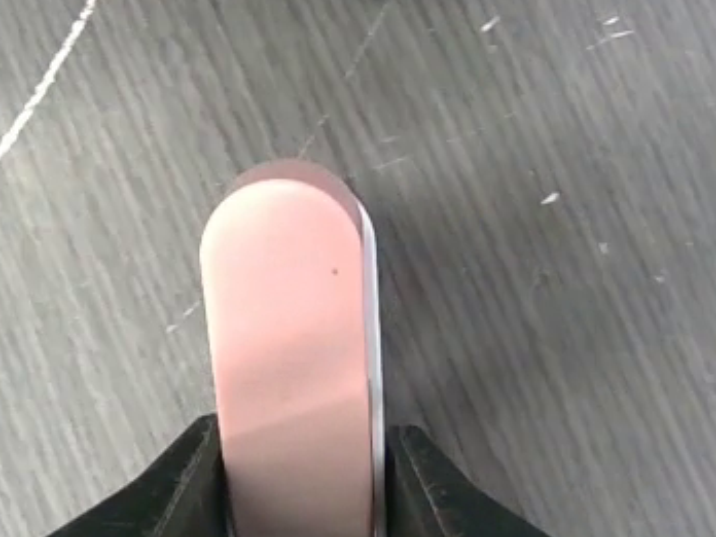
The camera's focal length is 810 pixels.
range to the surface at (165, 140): 15.9 cm
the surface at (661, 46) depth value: 15.5 cm
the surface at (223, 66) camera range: 16.0 cm
